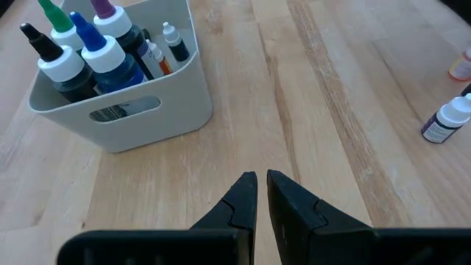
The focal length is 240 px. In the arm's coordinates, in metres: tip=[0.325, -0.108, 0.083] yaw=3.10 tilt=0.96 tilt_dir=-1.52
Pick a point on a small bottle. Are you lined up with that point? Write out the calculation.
Small bottle: at (450, 118)
Spot straight below the gripper: (265, 226)
Offset right in the image ≈ 0.139 m
Offset up in the image ≈ 0.062 m
Image right, in the arm's axes = (cos(yaw), sin(yaw)) = (cos(3.10), sin(3.10)) = (-0.999, 0.042)
Image up, in the arm's axes = (-sin(yaw), cos(yaw)) = (-0.042, -0.999)
Move = offset right × image right + offset up × image up = 0.139 × (-0.999, 0.042) + 0.062 × (-0.042, -0.999) = (-0.141, -0.056) m
Goal = tip + move = (0.325, -0.108) + (-0.141, -0.056) = (0.184, -0.164) m
Length of the move = √((-0.141)² + (-0.056)²) = 0.152 m
Lined up (within 0.02 m)? 0.152 ≥ 0.02, so no
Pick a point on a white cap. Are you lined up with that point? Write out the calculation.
White cap: at (61, 69)
Spot straight below the gripper: (265, 226)
Offset right in the image ≈ -0.144 m
Offset up in the image ≈ 0.094 m
Image right, in the arm's axes = (cos(yaw), sin(yaw)) = (cos(3.10), sin(3.10)) = (-0.999, 0.042)
Image up, in the arm's axes = (-sin(yaw), cos(yaw)) = (-0.042, -0.999)
Move = offset right × image right + offset up × image up = -0.144 × (-0.999, 0.042) + 0.094 × (-0.042, -0.999) = (0.140, -0.100) m
Goal = tip + move = (0.325, -0.108) + (0.140, -0.100) = (0.465, -0.208) m
Length of the move = √(0.140² + (-0.100)²) = 0.172 m
Lined up (within 0.02 m)? 0.172 ≥ 0.02, so no
